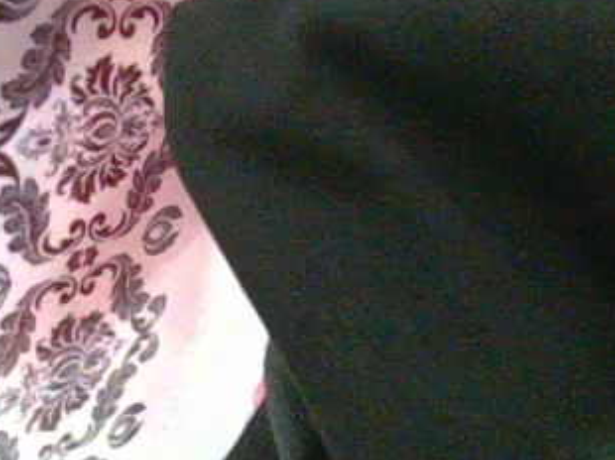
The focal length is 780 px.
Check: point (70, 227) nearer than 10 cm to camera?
no
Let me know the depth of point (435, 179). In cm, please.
about 9.3 cm
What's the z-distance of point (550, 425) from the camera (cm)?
about 9.5 cm
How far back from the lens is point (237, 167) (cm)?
about 9.7 cm
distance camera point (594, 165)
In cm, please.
about 8.8 cm
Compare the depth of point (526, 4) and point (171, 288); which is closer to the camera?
point (526, 4)
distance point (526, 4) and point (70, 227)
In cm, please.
about 10.6 cm
